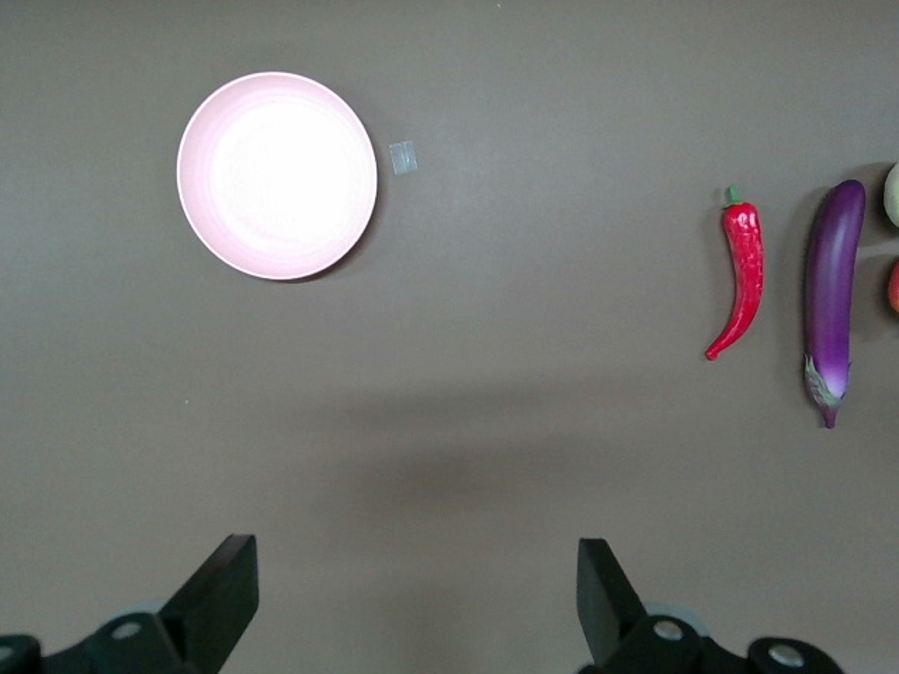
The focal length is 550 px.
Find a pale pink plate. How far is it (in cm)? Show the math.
Position in the image: (277, 174)
Edges: (276, 72), (276, 280)
Apparent size = 280 - 72 = 208 px
Physical size ≈ 20.0 cm
Distance from the camera = focal length * physical size / apparent size = 550 * 20.0 / 208 = 52.9 cm
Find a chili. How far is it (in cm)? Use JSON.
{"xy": [740, 278], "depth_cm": 54.8}
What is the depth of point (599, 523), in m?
0.595
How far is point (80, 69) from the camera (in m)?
0.543
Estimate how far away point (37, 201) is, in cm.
55.9
